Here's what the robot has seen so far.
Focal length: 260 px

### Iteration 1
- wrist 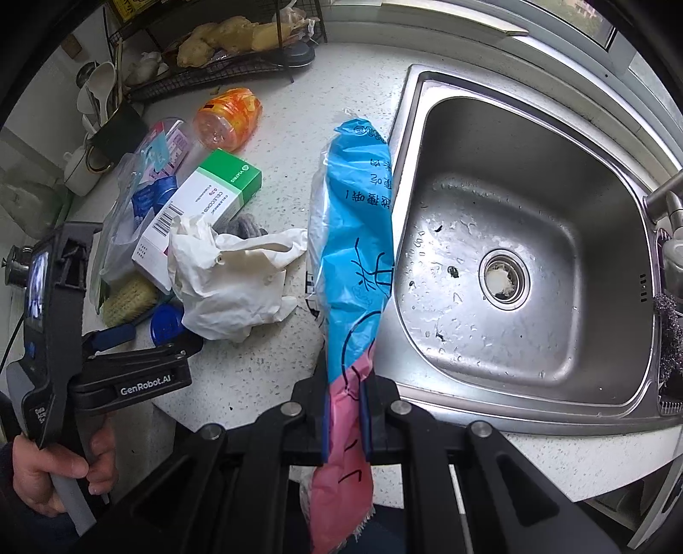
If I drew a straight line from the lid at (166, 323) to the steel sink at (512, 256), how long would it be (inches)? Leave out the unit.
19.4
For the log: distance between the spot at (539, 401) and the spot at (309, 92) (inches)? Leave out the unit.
15.9
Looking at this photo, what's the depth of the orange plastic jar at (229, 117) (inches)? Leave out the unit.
7.3

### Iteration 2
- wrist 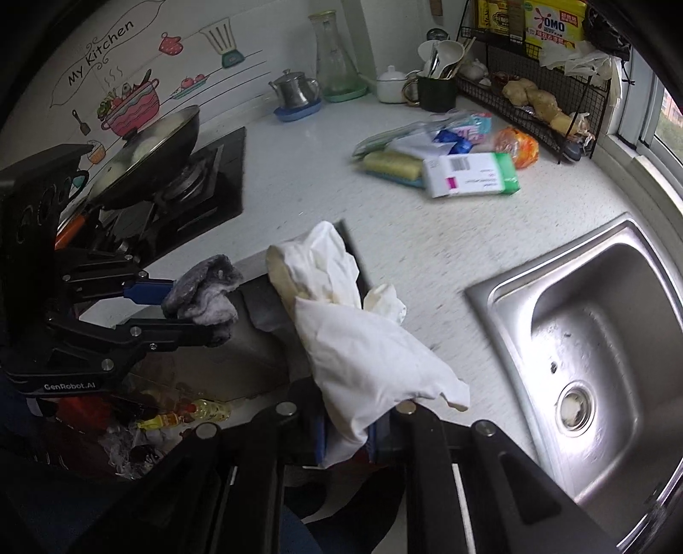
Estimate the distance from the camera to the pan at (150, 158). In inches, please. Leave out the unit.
11.2

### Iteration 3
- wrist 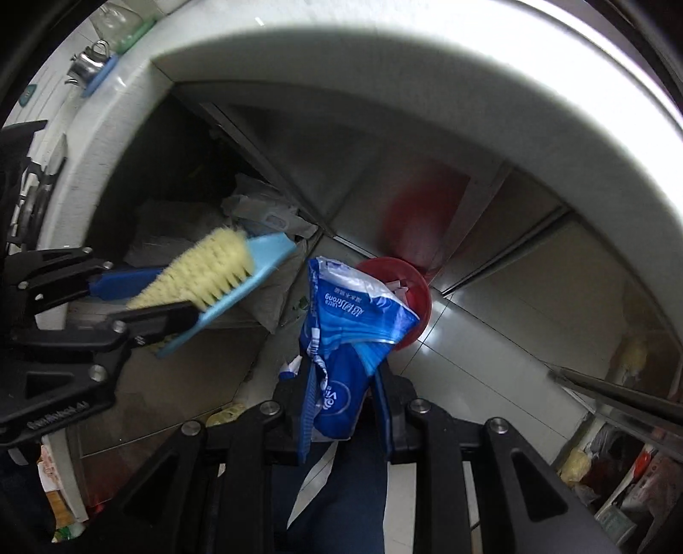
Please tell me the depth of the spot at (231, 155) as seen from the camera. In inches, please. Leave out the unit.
17.6

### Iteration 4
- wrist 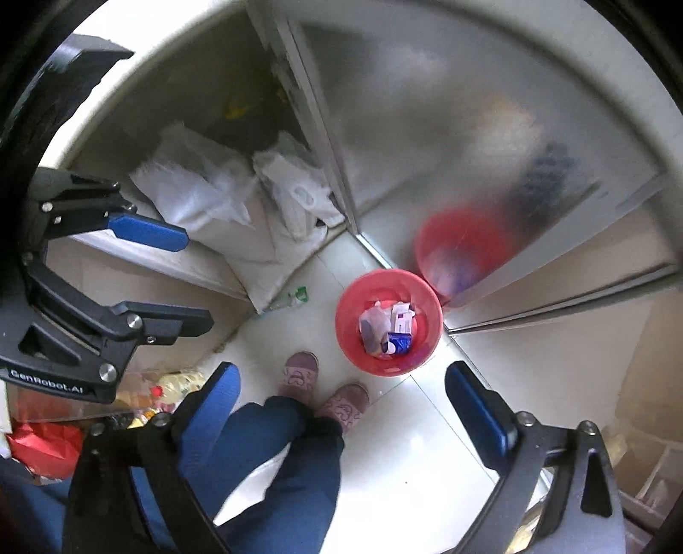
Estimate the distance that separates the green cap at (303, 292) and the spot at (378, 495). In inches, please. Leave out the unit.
28.7
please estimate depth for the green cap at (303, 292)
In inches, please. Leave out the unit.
30.7
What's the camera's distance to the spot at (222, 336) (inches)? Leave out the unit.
30.7
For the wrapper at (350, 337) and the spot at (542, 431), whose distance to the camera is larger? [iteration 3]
spot at (542, 431)

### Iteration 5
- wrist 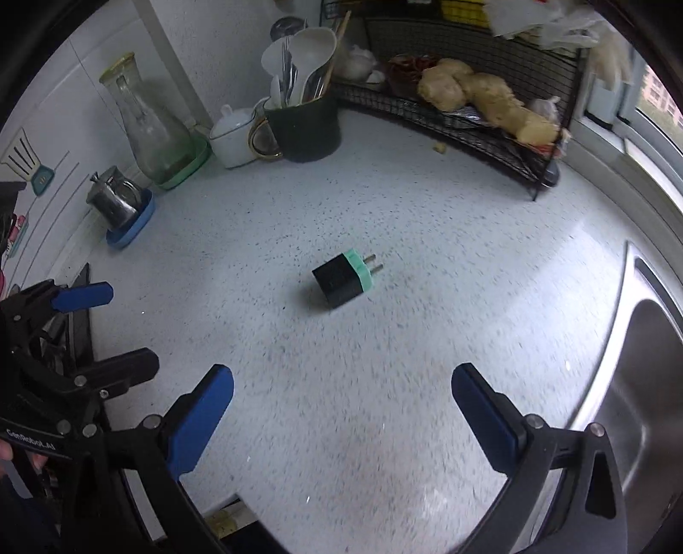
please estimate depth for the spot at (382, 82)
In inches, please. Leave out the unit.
12.7
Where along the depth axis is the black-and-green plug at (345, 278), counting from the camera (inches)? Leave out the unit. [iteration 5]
7.3
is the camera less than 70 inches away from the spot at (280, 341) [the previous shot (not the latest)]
Yes
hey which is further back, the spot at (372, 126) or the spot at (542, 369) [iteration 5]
spot at (372, 126)
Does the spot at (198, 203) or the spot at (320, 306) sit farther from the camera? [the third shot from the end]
spot at (198, 203)
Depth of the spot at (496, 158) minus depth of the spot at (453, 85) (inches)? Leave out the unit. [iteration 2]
-3.9
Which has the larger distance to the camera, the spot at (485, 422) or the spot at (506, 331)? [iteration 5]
spot at (506, 331)
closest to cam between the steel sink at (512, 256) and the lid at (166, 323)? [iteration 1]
lid
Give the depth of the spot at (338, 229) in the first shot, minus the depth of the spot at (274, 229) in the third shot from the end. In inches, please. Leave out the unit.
-20.4
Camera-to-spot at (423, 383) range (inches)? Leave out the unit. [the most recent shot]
6.8
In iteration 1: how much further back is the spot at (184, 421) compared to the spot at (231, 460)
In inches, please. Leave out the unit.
4.7
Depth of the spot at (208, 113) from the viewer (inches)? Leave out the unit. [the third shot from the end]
8.4
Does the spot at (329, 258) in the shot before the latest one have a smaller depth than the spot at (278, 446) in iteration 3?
No
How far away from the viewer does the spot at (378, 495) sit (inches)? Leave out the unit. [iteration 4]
25.7
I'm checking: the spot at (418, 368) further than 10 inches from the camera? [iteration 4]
Yes
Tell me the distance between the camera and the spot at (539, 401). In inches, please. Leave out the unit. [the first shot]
6.4
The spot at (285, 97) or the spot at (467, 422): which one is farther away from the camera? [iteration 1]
spot at (285, 97)
